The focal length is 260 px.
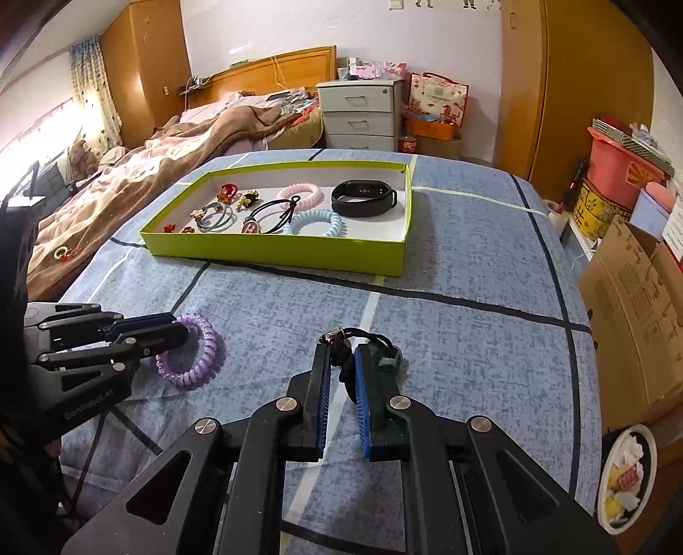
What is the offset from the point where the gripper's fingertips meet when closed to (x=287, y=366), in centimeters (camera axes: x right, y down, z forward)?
(-3.2, 1.2, 2.3)

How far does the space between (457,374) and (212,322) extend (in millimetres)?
170

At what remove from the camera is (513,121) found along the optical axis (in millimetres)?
850

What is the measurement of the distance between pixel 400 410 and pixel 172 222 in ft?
1.071

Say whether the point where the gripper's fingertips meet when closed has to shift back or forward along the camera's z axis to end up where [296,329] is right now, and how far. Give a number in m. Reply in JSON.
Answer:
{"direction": "forward", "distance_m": 0.041}

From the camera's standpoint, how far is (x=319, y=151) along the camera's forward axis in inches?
15.71

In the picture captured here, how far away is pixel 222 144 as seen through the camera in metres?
0.709

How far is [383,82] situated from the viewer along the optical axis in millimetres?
969

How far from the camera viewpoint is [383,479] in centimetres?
10.3

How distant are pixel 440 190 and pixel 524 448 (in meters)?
0.275

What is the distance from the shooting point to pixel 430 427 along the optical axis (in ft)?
0.209

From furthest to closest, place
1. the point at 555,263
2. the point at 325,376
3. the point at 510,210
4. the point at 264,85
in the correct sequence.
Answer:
the point at 264,85
the point at 510,210
the point at 555,263
the point at 325,376

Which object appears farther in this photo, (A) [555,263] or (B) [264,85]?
(B) [264,85]

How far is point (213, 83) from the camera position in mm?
1512

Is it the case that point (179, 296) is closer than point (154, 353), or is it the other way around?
point (154, 353)

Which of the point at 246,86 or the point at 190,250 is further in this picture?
the point at 246,86

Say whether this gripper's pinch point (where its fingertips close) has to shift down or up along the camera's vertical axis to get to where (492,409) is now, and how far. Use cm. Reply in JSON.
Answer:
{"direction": "down", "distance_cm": 3.2}

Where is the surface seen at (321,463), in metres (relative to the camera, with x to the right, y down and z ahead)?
(-0.009, 0.090, 0.112)

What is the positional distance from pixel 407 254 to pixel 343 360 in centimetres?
12.2

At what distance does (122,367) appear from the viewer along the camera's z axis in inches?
3.85

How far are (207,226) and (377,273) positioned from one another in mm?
196

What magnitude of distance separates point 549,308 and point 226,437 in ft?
0.719

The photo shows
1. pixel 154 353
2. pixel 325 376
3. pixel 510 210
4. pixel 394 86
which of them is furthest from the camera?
pixel 394 86

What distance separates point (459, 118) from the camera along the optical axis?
118.7 cm

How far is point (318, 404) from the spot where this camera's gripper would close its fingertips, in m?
0.053

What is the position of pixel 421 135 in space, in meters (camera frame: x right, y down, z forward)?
(0.479, -0.890, 1.304)

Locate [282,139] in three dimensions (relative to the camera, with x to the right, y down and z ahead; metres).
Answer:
(-0.254, -0.657, 1.021)
